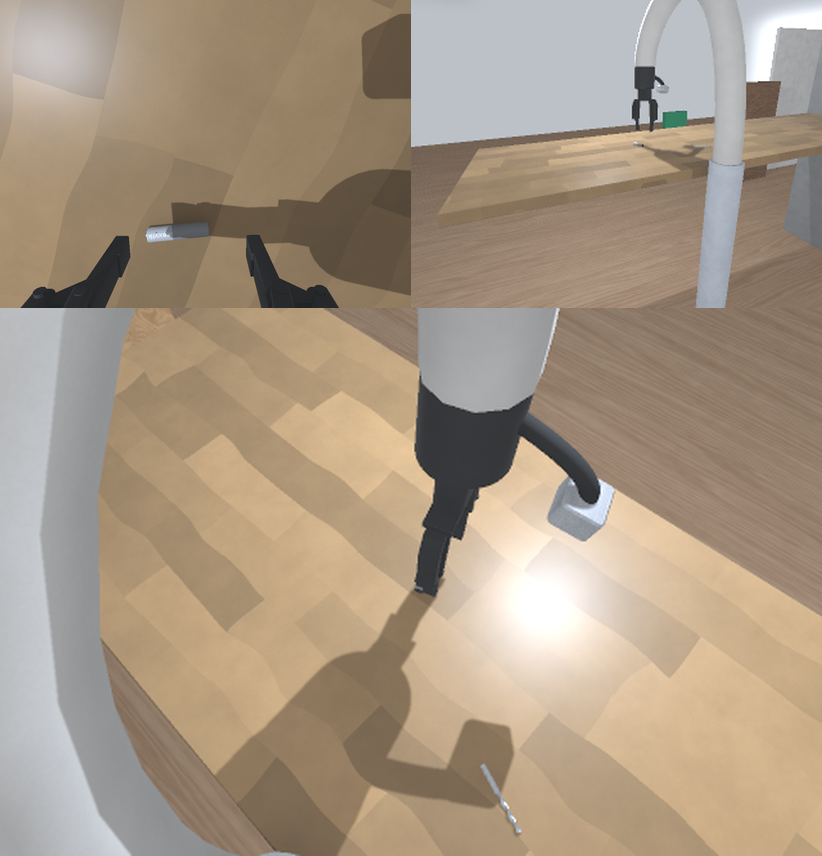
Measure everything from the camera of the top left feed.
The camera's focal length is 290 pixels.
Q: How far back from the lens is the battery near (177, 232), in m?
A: 0.201 metres or so.
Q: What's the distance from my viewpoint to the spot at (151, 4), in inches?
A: I'd say 6.5 inches.
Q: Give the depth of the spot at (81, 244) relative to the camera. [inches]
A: 8.3 inches, roughly.
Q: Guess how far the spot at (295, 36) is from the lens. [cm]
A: Estimated at 17.5 centimetres.
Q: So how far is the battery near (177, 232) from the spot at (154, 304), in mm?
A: They're about 76 millimetres apart.
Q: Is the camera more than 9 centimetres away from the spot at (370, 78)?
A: Yes
